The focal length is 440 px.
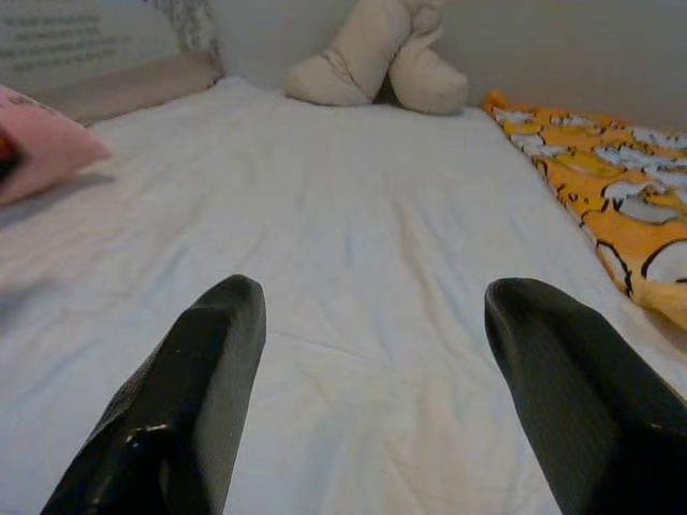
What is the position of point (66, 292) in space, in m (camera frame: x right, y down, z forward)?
(-0.222, 0.031, 0.344)

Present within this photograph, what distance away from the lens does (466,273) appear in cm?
43.6

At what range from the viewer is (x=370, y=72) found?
1.072 m

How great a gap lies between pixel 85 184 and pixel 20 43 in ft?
1.123

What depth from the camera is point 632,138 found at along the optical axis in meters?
0.968

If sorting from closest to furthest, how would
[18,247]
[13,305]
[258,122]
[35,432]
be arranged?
[35,432] → [13,305] → [18,247] → [258,122]

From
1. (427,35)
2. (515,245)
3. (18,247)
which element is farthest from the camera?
(427,35)

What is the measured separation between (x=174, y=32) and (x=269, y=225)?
82.3 cm

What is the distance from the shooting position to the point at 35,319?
0.315 m

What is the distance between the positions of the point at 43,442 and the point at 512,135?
3.058 feet

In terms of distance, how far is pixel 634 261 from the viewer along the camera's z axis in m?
0.467

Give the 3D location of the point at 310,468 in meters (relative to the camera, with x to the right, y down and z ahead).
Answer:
(-0.018, 0.122, 0.245)

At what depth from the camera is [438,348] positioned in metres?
0.336

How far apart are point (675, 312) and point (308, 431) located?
1.040ft

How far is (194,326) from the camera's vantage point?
0.073m

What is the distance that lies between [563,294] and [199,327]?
6.9 centimetres

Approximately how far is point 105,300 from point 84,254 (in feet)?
0.261

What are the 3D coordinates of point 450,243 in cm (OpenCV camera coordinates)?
(12.2, -1.2, 49.3)

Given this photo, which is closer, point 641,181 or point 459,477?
point 459,477

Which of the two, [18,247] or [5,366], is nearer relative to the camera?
[5,366]

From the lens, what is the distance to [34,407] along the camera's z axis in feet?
0.850

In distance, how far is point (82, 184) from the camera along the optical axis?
20.83 inches

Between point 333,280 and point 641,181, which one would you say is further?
point 641,181
